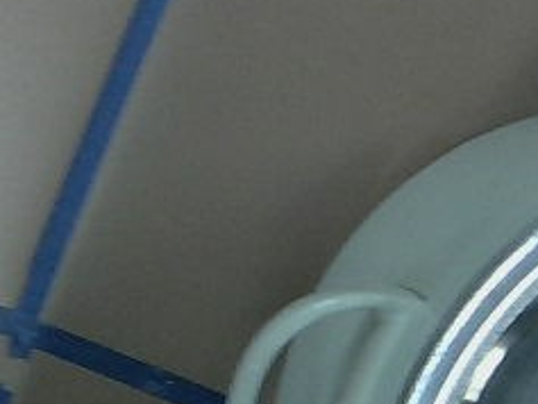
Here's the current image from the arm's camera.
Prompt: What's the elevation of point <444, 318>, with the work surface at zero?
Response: 5.1 inches.

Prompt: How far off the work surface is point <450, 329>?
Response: 5.2 inches.

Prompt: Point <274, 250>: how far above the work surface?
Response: 0.0 inches.

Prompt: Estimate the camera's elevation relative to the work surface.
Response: 15.0 inches.

